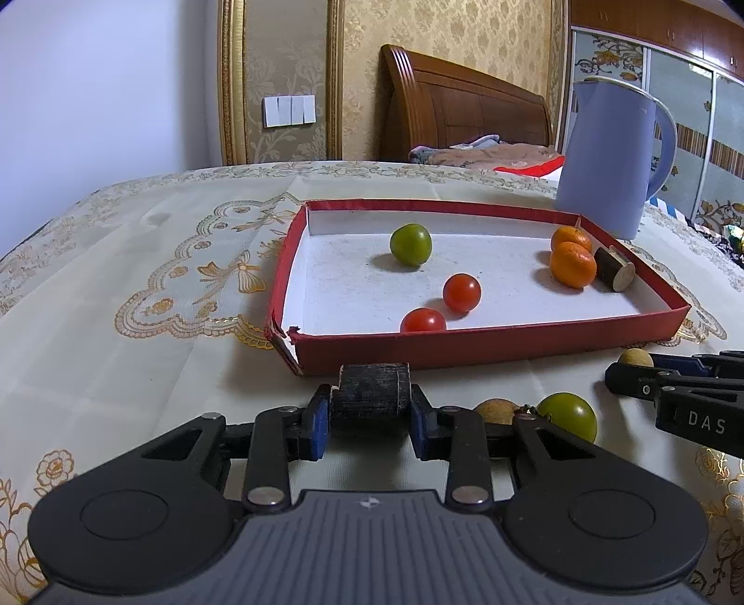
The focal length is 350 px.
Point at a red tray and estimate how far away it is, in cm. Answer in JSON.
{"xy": [488, 347], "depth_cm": 17.9}
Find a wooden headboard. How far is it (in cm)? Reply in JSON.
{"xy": [461, 112], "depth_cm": 132.9}
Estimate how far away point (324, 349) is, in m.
0.16
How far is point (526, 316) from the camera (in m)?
0.23
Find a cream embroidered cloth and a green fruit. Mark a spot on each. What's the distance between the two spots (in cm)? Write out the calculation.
Cream embroidered cloth: pixel (140, 289), depth ≈ 24.7 cm
Green fruit: pixel (410, 245), depth ≈ 27.0 cm
Difference across the image ≈ 22.7 cm
Depth difference = 27.0 − 24.7 = 2.3 cm
Distance = √(difference across the image² + depth difference²) = √(22.7² + 2.3²) = 22.8 cm
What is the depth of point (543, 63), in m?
1.91
